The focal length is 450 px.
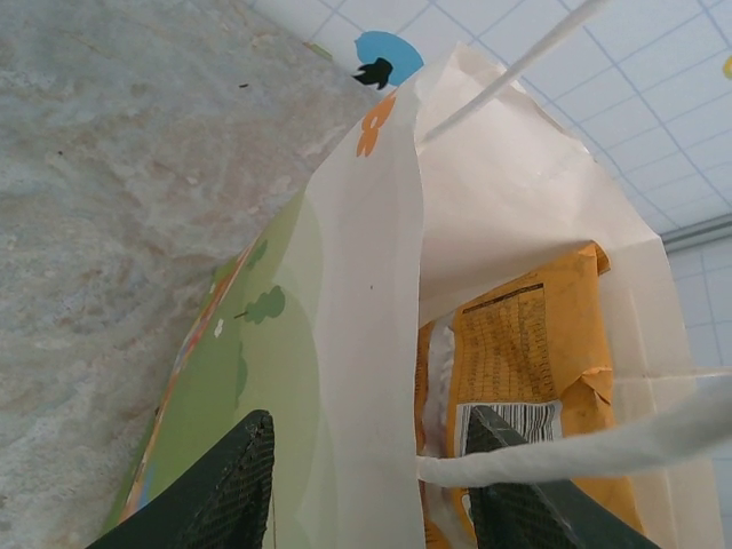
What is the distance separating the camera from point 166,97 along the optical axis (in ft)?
1.177

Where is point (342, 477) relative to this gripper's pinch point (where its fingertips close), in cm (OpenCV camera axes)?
(-0.6, 1.2, 0.5)

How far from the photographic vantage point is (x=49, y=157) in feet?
0.967

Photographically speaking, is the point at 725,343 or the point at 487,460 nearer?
the point at 487,460

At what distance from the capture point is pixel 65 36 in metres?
0.322

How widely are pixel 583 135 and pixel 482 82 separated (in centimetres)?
54.2

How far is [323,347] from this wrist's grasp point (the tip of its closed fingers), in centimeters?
3.2

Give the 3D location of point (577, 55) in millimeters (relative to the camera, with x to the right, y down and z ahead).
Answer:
(236, -246, 493)

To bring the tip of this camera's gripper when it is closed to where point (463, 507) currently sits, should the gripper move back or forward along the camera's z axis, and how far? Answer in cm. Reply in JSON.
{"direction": "forward", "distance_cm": 7.9}

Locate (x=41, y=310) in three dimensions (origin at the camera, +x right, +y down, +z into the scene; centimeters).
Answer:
(-19.7, 2.1, 27.0)

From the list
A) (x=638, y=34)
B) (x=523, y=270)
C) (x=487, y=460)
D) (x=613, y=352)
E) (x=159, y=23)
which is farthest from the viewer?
(x=638, y=34)

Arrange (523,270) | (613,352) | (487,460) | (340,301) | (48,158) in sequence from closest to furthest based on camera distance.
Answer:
1. (487,460)
2. (340,301)
3. (613,352)
4. (523,270)
5. (48,158)

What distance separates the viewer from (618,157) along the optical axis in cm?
64.0

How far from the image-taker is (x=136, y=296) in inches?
12.05

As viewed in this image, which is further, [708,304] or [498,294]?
[708,304]

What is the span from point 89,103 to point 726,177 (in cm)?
81.4

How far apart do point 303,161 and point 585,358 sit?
326 millimetres

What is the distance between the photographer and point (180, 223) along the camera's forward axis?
0.339 m

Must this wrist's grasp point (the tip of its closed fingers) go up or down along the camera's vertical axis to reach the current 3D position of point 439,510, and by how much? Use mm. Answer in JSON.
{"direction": "down", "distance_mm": 63}

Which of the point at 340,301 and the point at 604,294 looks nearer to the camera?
the point at 340,301

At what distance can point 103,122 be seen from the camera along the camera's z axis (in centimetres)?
32.2

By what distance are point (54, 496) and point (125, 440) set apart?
1.71 inches

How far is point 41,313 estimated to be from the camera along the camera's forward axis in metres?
0.270

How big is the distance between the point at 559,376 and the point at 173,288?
26.2cm

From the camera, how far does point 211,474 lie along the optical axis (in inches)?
2.61

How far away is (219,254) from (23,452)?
0.569 ft

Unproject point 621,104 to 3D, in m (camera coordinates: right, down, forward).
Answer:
(0.319, -0.213, 0.551)
